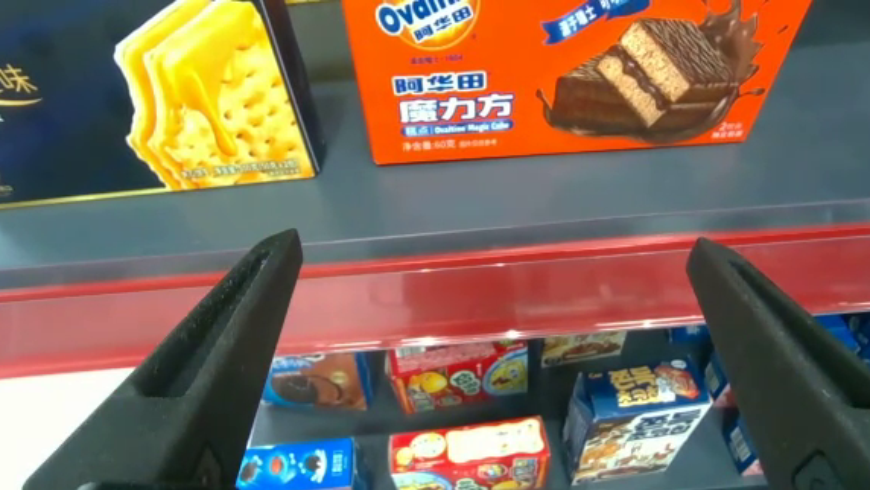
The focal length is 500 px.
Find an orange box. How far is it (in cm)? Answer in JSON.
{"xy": [496, 78], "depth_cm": 19.9}
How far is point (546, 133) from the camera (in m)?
0.220
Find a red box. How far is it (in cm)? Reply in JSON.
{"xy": [479, 458], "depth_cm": 43.8}
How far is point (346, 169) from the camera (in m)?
0.226
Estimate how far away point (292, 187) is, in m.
0.221
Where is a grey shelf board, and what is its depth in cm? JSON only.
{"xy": [835, 165], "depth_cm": 21.8}
